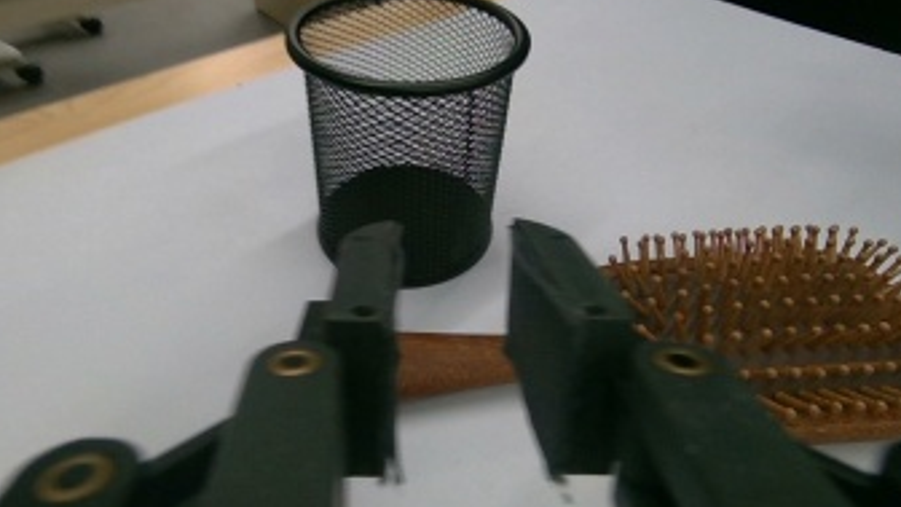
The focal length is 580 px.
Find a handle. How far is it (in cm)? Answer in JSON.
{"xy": [451, 363], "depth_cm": 20.6}
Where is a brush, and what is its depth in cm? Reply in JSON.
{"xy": [765, 304], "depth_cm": 20.9}
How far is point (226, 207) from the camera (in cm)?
29.4
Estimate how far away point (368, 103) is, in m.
0.20
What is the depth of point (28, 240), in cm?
27.6
